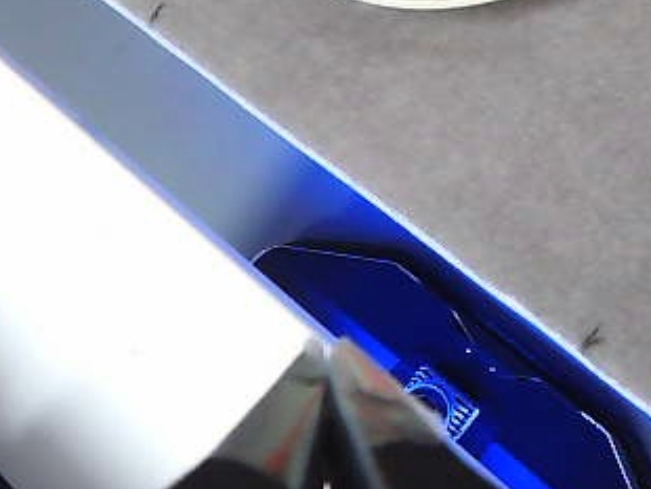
Question: Give me the range from the camera to the spot at pixel x=110, y=464. I need it in cm.
Answer: ~37.7 cm.

Question: Give me the range from the camera to the spot at pixel x=181, y=126. I need it in cm.
Answer: ~127.9 cm.

Question: Give me the range from the camera to the spot at pixel x=408, y=66. I need it in cm.
Answer: ~35.6 cm.

Question: Give me the range from the camera to the spot at pixel x=599, y=59. I need it in cm.
Answer: ~33.2 cm.

Question: Give me the range from the camera to the spot at pixel x=181, y=466. I need it in cm.
Answer: ~36.7 cm.

Question: Give me the range from the camera to the spot at pixel x=393, y=267. I need it in cm.
Answer: ~106.0 cm.

Question: From the camera, how far is the spot at pixel x=547, y=431 in cm?
Answer: ~92.9 cm.

